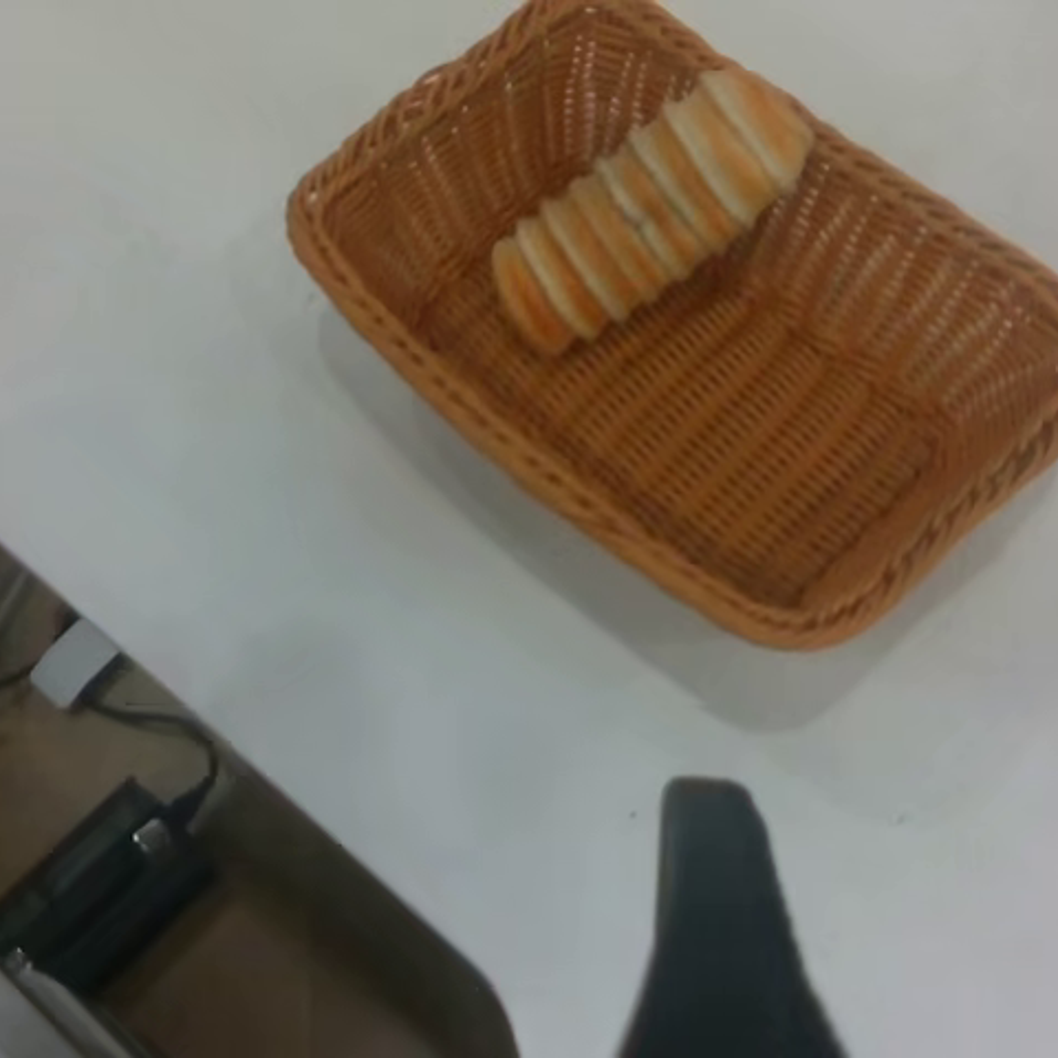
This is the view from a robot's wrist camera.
1. Placing a thin print of this photo face up on a lightbox and looking down, which side would the basket seen at (783, 439) appear on: left or right?
right
2. Is the horizontal gap from the basket seen at (783, 439) to the right edge bigger than half the image width?
no
